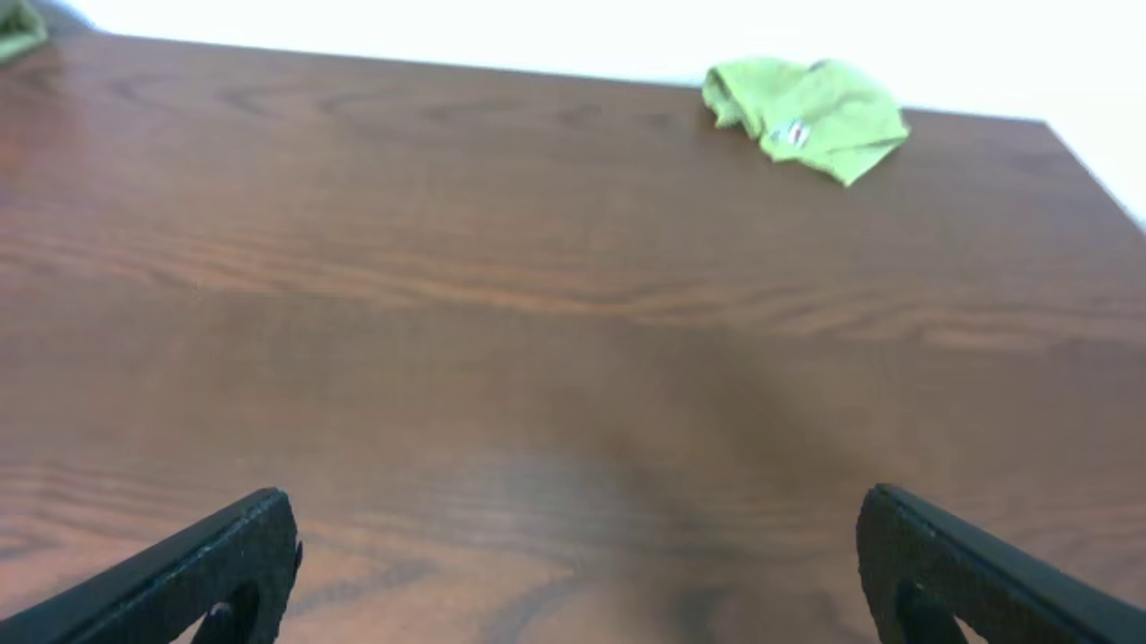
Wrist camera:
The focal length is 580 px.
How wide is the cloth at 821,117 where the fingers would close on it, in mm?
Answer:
96 mm.
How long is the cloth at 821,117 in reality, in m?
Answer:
0.206 m.
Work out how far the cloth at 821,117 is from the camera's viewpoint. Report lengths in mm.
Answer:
557 mm.
